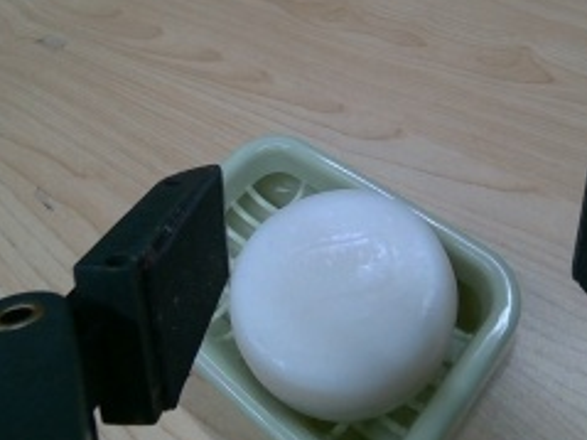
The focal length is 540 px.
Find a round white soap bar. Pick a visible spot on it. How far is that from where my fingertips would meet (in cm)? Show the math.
Where the fingertips would meet: pixel (399, 212), depth ≈ 11.2 cm
Round white soap bar: pixel (342, 276), depth ≈ 14.7 cm
Ahead = object depth − fingertip depth = 14.7 − 11.2 = 3.5 cm
Right of the fingertips ≈ -1.3 cm
Down from the fingertips ≈ 2.0 cm
Total distance = √(ahead² + right² + down²) = √(3.5² + (-1.3)² + 2.0²) = 4.2 cm
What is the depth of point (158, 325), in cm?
7.0
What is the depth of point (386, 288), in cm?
14.3
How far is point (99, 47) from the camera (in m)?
0.316
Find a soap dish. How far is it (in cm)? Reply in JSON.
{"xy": [276, 170], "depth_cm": 21.2}
